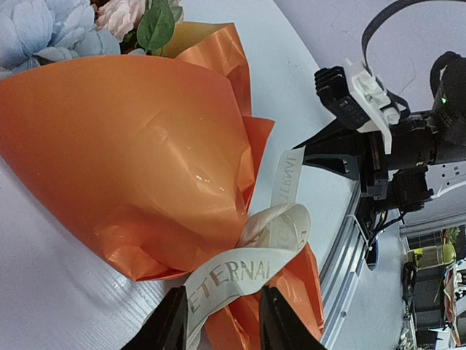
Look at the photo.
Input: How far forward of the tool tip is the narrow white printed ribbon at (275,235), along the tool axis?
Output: Close to 7.6 cm.
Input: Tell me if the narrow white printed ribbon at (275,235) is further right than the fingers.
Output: Yes.
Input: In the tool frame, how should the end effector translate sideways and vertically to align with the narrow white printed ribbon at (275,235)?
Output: Shift 3.5 cm to the right and 3.1 cm down.
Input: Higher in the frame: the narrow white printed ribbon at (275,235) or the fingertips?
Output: In the frame, the narrow white printed ribbon at (275,235) appears higher than the fingertips.
